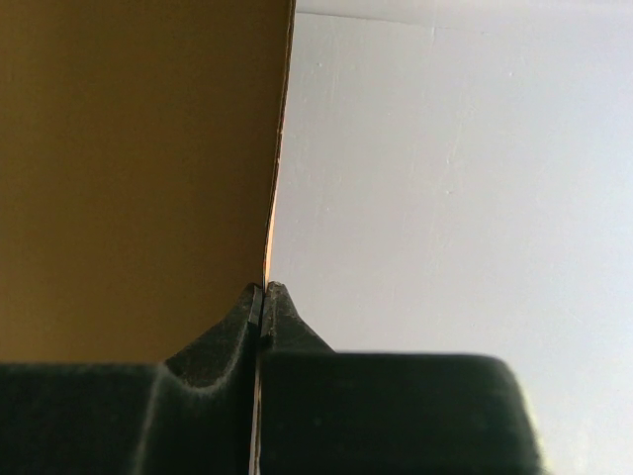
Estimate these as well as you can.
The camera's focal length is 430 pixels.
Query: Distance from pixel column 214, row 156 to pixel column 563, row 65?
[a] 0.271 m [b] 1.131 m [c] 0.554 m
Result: c
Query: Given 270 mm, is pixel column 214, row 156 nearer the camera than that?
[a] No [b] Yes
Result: b
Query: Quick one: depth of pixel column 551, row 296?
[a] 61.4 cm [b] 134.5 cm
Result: a
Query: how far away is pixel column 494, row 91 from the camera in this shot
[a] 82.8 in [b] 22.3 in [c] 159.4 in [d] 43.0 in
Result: b
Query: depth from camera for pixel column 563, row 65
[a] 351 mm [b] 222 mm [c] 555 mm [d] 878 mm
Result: c
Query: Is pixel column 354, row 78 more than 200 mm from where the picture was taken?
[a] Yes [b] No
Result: a
